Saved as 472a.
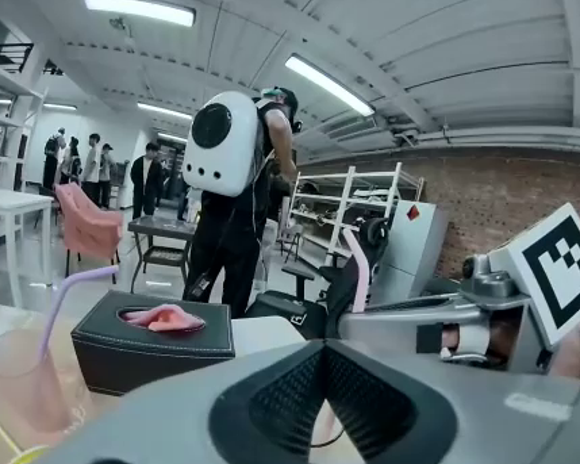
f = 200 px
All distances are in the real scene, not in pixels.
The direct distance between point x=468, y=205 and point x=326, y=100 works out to 9 ft.
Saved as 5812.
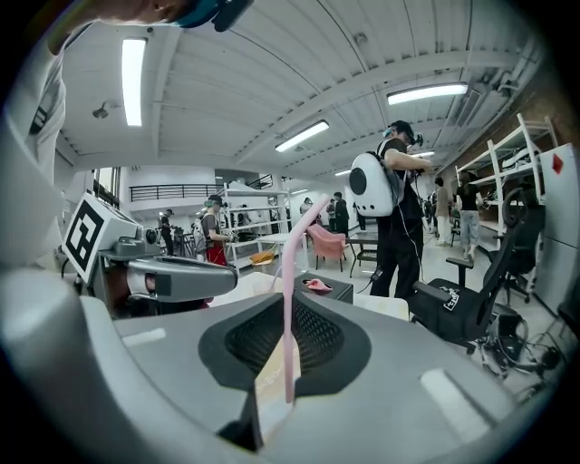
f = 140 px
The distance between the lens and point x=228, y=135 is 8 ft.
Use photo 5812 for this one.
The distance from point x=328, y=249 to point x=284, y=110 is 8 ft.
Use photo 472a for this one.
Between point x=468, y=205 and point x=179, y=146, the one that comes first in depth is point x=468, y=205.
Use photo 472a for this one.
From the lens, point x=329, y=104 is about 10 ft away.
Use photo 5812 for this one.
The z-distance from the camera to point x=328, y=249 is 8 ft.
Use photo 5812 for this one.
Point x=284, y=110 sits 6 ft from the camera.
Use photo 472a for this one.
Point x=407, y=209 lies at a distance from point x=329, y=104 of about 7 ft.
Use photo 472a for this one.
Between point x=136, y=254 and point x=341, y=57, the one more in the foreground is point x=341, y=57.
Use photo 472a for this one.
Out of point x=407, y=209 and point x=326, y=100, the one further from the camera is point x=326, y=100.
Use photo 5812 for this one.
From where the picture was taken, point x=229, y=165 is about 11 ft away.
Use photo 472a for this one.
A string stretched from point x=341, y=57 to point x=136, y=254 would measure 11 ft.
